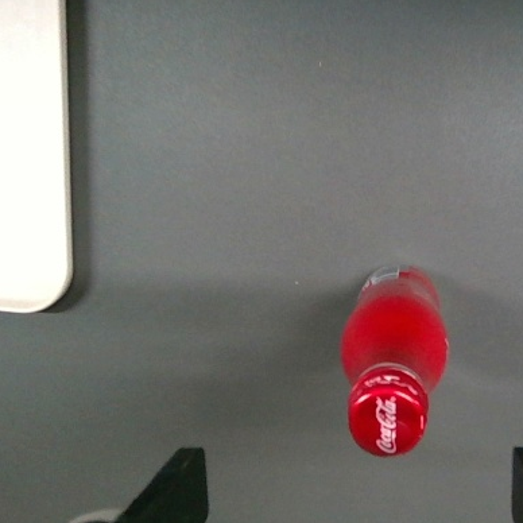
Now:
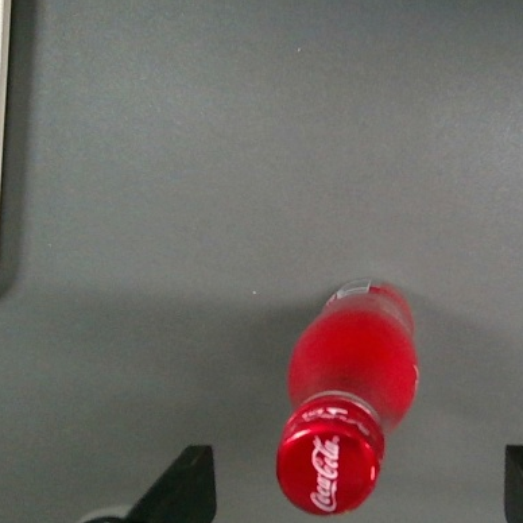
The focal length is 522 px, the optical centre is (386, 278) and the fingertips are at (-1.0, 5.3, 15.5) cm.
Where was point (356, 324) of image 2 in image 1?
[395, 307]
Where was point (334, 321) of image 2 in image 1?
[376, 306]
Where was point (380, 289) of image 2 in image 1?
[409, 273]
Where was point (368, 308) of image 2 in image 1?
[402, 292]
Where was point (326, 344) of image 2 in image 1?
[372, 325]
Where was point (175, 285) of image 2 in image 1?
[227, 280]
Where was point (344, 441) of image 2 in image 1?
[400, 400]
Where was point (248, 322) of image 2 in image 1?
[293, 309]
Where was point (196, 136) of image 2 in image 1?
[234, 148]
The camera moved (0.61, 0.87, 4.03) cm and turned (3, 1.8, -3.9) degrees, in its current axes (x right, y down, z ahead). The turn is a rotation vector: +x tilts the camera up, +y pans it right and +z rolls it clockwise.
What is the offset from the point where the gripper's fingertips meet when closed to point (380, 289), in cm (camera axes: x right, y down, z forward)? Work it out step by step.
Same point in image 1: (409, 273)
Lens distortion: small, but the point shifts too little to triangulate reliably
Estimated depth ≈ 30.4 cm
Right of the camera = (x - centre x) · depth / focal length = (380 - 386) · 30.4 / 522 = -0.3 cm
Down from the camera = (y - centre y) · depth / focal length = (289 - 278) · 30.4 / 522 = 0.6 cm
From the fingertips = (right, down, depth) - fingertips = (-0.3, 0.6, 30.4) - (-1.0, 5.3, 15.5) = (0.7, -4.7, 14.9) cm
Would closing now pinch that exact spot? no
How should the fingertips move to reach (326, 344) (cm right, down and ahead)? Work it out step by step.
Same point in image 1: (372, 325)
Lens distortion: small
With the camera's turn undone = (372, 325) rotated by (-3, -1.8, 3.9) degrees = (351, 351)
Parallax in x = 351 - 326 = 25 px
Pixels from centre = 351 - 386 = -35 px
Depth = (focal length · move right - pixels from centre · move ahead) / parallax = (522 · 0.61 - (-35) · 4.03) / 25 = (318.42 - (-141.05)) / 25 = 459.47 / 25 = 18.4 cm
Right of the camera = (x - centre x) · depth / focal length = (326 - 386) · 18.4 / 522 = -2.1 cm
Down from the camera = (y - centre y) · depth / focal length = (344 - 278) · 18.4 / 522 = 2.3 cm
From the fingertips = (right, down, depth) - fingertips = (-2.1, 2.3, 18.4) - (-1.0, 5.3, 15.5) = (-1.1, -3.0, 2.9) cm
Would closing now pinch that exact spot? no
